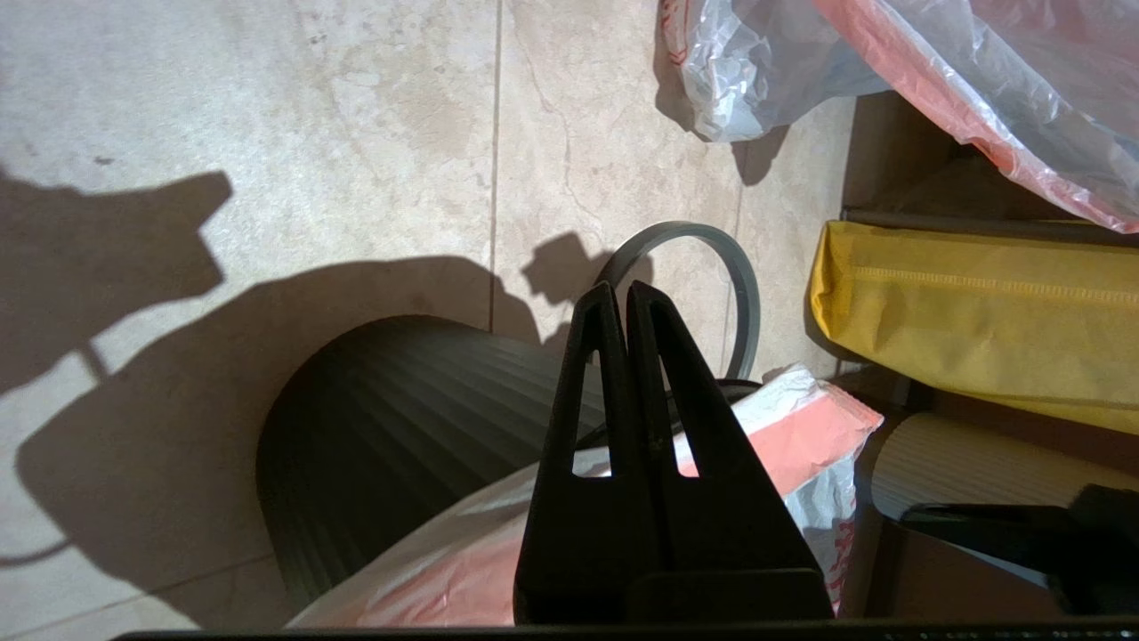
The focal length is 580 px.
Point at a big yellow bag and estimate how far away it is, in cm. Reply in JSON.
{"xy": [998, 317], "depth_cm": 59.1}
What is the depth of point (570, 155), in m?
0.451
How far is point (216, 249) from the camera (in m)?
0.319
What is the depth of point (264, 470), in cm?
33.6
